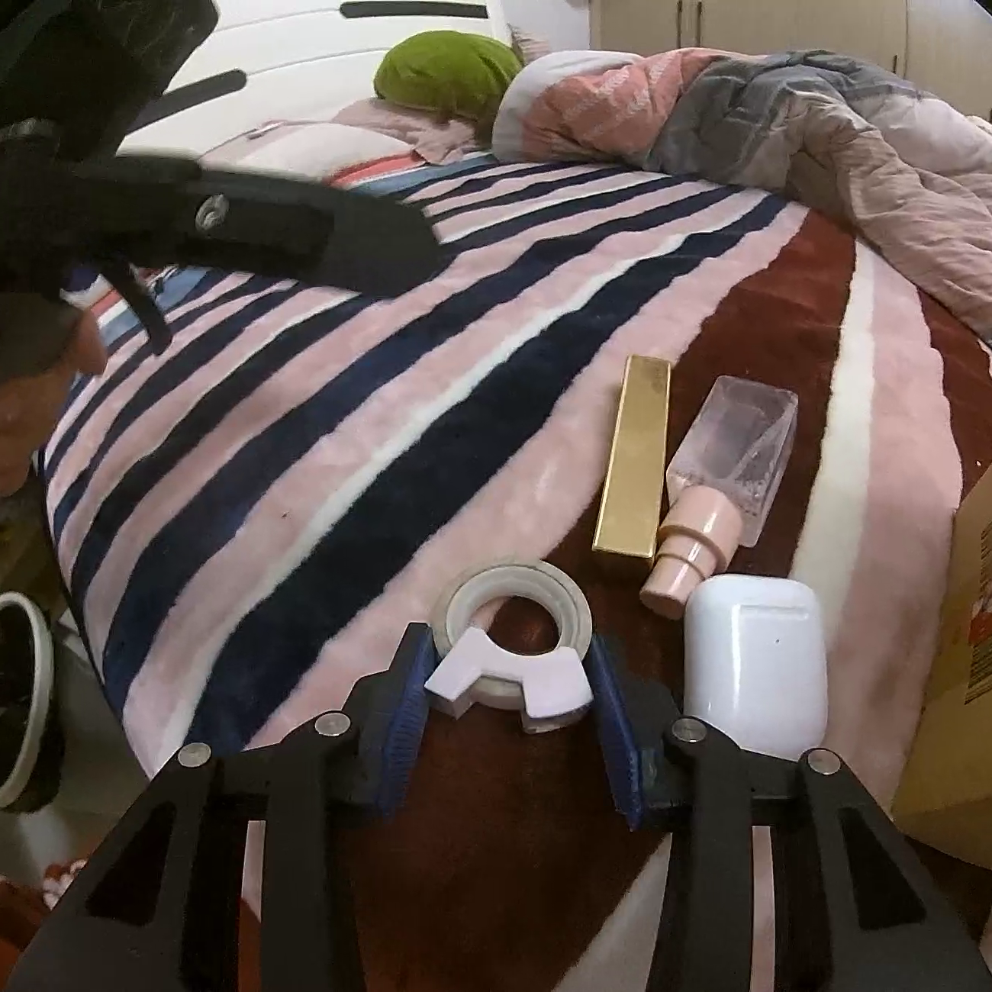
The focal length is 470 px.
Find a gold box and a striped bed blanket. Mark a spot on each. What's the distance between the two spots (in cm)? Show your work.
Gold box: at (634, 457), depth ≈ 14.7 cm
Striped bed blanket: at (322, 426), depth ≈ 18.8 cm
Gap in the image plane ≈ 12.2 cm
Depth gap = 18.8 - 14.7 = 4.1 cm
Total distance = √(gap in the image plane² + depth gap²) = √(12.2² + 4.1²) = 12.9 cm
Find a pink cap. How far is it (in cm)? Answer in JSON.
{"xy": [703, 524], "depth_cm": 12.6}
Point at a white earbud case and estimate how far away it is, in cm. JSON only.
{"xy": [758, 655], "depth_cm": 10.0}
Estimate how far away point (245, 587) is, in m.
0.144
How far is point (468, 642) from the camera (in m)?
0.112
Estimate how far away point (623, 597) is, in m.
0.133
